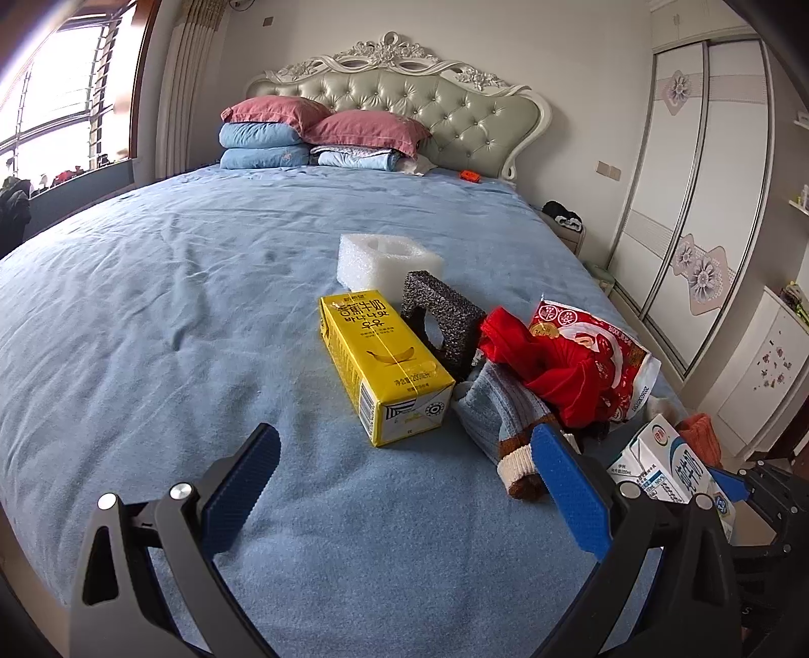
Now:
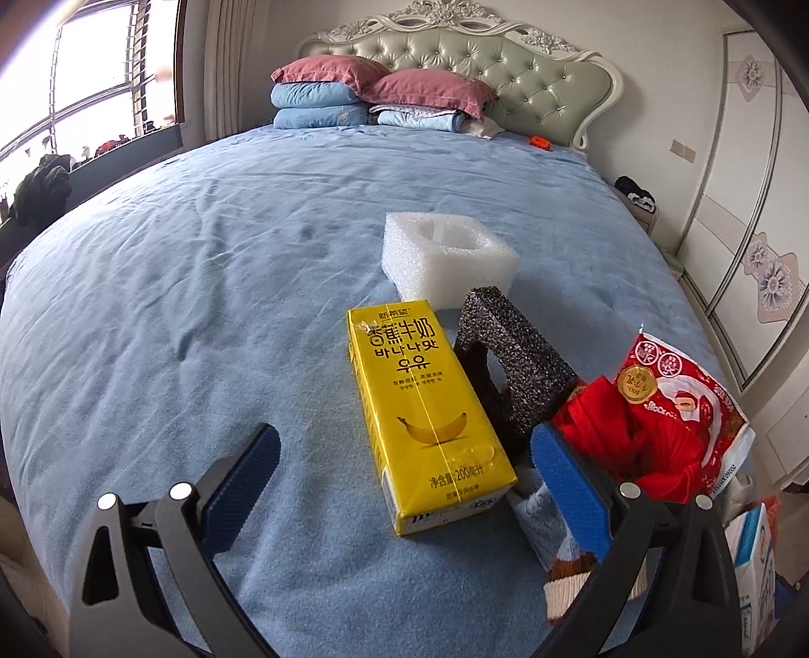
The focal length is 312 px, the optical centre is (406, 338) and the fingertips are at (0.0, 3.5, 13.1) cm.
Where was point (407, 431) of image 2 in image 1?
[374, 357]
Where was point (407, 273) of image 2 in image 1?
[360, 276]
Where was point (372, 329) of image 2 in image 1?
[340, 307]
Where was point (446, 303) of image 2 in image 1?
[391, 297]
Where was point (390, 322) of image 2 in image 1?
[352, 302]
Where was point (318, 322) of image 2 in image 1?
[292, 316]
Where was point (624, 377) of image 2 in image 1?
[532, 331]
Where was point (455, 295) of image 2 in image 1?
[397, 291]
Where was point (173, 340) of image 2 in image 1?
[166, 336]
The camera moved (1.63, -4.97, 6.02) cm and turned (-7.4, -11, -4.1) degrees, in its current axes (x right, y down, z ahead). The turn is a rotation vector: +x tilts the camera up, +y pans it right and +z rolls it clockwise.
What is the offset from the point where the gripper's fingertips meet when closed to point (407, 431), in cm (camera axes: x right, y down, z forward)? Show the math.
Same point in image 1: (374, 357)
Lens distortion: small
Corrected for the turn = (374, 357) rotated by (7.4, 11, 4.1) degrees = (434, 316)
Parallax in y = 316 - 431 = -115 px
Pixels from centre = 316 - 338 = -22 px
Depth = (focal length * move down - pixels from centre * move ahead) / parallax = (312 * (-4.97) - (-22) * 6.02) / (-115) = (-1550.64 - (-132.44)) / (-115) = -1418.2 / (-115) = 12.3 cm
Right of the camera = (x - centre x) * depth / focal length = (407 - 406) * 12.3 / 312 = 0.0 cm
Down from the camera = (y - centre y) * depth / focal length = (431 - 338) * 12.3 / 312 = 3.7 cm
Offset = (right, down, depth) - fingertips = (0.0, 3.7, 12.3) - (0.0, 3.5, 13.1) = (0.0, 0.2, -0.8) cm
Between the fingers? yes
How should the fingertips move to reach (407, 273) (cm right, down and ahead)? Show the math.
Same point in image 1: (360, 276)
Lens distortion: small
Corrected for the turn = (360, 276) rotated by (7.4, 11, 4.1) degrees = (426, 232)
Parallax in y = 232 - 273 = -41 px
Pixels from centre = 232 - 338 = -106 px
Depth = (focal length * move down - pixels from centre * move ahead) / parallax = (312 * (-4.97) - (-106) * 6.02) / (-41) = (-1550.64 - (-638.12)) / (-41) = -912.52 / (-41) = 22.3 cm
Right of the camera = (x - centre x) * depth / focal length = (407 - 406) * 22.3 / 312 = 0.1 cm
Down from the camera = (y - centre y) * depth / focal length = (273 - 338) * 22.3 / 312 = -4.6 cm
Offset = (right, down, depth) - fingertips = (0.1, -4.6, 22.3) - (0.0, 3.5, 13.1) = (0.1, -8.1, 9.2) cm
Between the fingers? no
